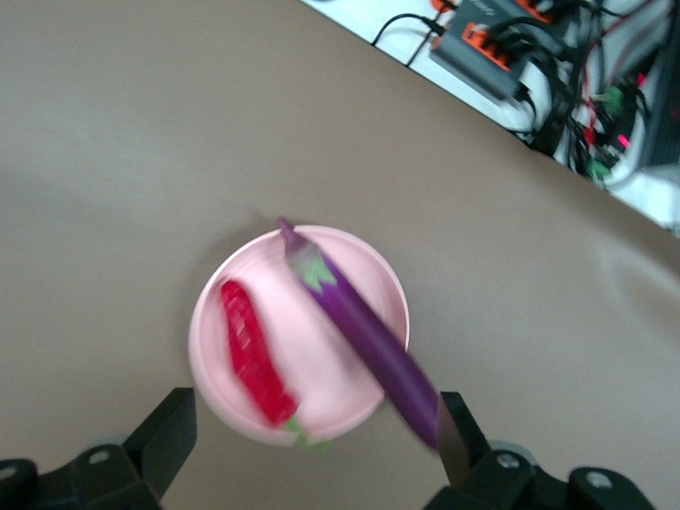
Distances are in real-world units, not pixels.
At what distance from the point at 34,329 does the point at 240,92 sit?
0.271 m

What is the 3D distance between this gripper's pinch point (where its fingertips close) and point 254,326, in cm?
21.2

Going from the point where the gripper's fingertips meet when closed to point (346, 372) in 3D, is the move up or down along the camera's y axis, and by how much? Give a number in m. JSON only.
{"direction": "down", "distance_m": 0.051}

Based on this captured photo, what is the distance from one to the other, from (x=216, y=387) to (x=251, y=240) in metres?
0.137

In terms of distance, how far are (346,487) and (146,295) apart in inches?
11.09

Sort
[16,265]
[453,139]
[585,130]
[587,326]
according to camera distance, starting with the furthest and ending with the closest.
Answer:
[587,326] > [585,130] > [453,139] > [16,265]

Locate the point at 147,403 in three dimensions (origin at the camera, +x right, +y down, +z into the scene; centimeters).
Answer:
(-17.9, 13.1, 37.4)

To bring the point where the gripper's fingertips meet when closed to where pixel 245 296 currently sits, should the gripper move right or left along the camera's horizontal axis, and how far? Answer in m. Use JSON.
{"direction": "left", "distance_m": 0.075}

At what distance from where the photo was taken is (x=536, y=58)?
1.395 feet

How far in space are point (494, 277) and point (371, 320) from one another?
16.4cm

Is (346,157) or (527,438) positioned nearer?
(346,157)

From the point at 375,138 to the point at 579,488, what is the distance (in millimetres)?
357

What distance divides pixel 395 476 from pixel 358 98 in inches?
15.60

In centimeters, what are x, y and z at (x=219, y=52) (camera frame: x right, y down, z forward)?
(-11.0, -18.4, 36.4)

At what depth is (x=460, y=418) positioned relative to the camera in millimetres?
129

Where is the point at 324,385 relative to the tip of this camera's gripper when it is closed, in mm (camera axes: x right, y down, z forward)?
(-8, 63, 245)

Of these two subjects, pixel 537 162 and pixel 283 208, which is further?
pixel 537 162

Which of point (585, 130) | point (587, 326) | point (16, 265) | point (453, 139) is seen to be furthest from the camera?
point (587, 326)

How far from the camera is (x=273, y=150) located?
38.3 centimetres

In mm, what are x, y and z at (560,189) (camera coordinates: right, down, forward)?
(246, -79, 465)

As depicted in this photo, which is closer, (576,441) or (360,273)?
(360,273)

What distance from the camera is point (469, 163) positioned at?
1.421ft

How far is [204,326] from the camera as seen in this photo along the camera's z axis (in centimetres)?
36.6

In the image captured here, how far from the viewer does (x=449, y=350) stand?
44.7 cm

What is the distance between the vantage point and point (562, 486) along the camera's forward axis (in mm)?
102

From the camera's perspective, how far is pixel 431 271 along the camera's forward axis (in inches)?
17.06

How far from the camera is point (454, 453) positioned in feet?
0.416
